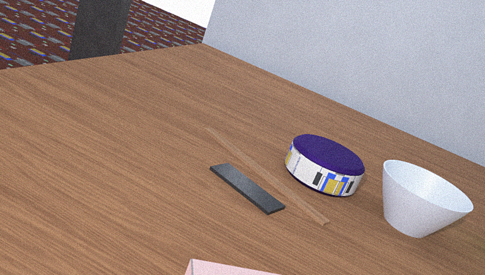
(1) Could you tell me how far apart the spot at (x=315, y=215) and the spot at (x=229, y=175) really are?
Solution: roughly 90mm
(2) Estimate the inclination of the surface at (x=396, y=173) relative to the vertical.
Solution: roughly 24 deg
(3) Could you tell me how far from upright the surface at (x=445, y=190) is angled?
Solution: roughly 23 deg
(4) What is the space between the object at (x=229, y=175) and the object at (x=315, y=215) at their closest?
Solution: roughly 20mm
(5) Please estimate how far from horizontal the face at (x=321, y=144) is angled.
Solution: roughly 0 deg
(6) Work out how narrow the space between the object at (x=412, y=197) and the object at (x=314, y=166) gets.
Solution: roughly 20mm
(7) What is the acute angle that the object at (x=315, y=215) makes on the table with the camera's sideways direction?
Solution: roughly 47 deg
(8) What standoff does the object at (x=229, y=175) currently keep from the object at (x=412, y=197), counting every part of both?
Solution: roughly 111mm
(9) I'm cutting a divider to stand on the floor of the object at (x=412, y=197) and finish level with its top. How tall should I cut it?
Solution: roughly 46mm
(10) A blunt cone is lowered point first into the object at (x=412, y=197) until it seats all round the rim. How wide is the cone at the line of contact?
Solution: roughly 91mm
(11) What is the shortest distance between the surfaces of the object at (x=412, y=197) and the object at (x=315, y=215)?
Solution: roughly 73mm
